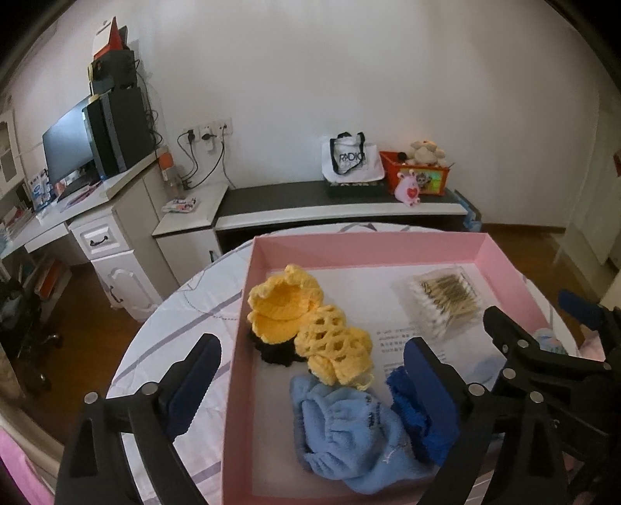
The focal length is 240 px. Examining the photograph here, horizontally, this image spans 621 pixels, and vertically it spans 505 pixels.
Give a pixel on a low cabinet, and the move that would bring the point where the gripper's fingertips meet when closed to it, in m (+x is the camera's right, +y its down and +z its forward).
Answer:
(341, 206), offset (0.128, -0.306, 0.854)

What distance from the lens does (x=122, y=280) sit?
76.3 centimetres

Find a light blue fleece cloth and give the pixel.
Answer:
(349, 424)

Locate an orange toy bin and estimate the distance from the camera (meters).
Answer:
[419,171], 0.958 meters

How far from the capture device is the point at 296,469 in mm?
130

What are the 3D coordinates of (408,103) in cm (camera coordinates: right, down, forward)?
(45.7, -79.0, 86.8)

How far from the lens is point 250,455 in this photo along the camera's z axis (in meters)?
0.134

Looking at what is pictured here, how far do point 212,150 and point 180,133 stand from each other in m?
0.193

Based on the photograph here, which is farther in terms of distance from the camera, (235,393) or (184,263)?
(184,263)

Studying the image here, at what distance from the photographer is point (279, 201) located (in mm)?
1036

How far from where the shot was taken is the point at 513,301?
20.0 cm

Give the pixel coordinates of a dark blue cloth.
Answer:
[407, 404]

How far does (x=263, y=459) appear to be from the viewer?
134 mm

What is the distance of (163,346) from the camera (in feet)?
0.665

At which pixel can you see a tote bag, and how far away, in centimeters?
(351, 159), 97.4 centimeters

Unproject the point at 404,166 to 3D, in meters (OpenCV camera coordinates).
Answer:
(0.411, -0.462, 0.941)

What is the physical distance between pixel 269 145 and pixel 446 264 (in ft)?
3.236

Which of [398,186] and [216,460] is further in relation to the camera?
[398,186]

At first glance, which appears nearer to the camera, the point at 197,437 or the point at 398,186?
the point at 197,437

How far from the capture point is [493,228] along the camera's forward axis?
1452 mm

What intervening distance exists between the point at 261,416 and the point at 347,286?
15.4 centimetres

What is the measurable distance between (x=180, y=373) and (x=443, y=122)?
1.366m

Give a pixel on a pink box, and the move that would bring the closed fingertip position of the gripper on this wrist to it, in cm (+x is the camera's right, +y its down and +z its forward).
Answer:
[368, 253], offset (6.4, -5.5, 13.1)
